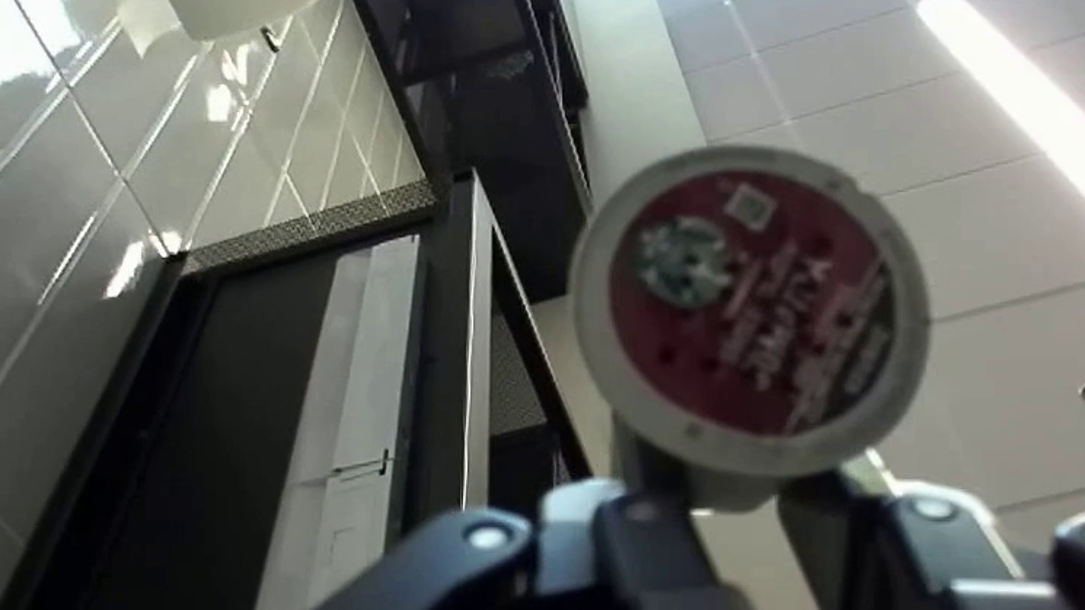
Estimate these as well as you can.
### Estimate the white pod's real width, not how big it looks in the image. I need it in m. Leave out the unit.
0.046

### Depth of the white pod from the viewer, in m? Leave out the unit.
0.137

